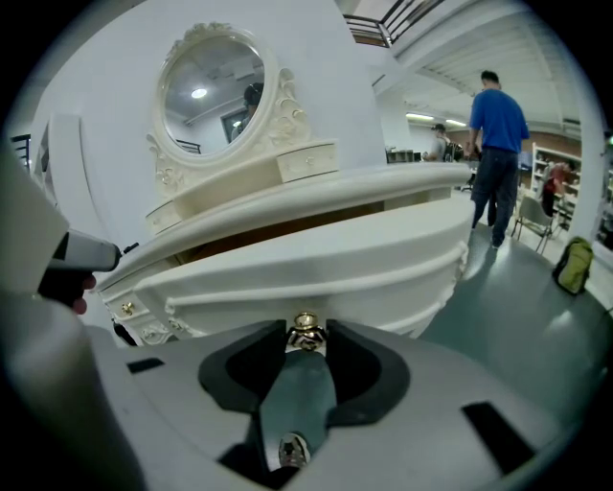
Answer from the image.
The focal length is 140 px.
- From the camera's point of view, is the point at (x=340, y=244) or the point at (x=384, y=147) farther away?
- The point at (x=384, y=147).
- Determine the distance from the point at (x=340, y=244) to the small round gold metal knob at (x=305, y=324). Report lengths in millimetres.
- About 65 millimeters.
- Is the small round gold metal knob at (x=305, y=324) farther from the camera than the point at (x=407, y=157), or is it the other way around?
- The point at (x=407, y=157).
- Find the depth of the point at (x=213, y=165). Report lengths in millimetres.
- About 421 millimeters.
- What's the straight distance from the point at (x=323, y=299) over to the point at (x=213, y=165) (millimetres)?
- About 577 millimeters.
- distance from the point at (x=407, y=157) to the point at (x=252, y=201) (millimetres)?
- About 4367 millimeters.
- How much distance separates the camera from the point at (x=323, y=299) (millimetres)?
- About 100 millimeters.
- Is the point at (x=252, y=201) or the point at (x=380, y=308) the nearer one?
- The point at (x=380, y=308).
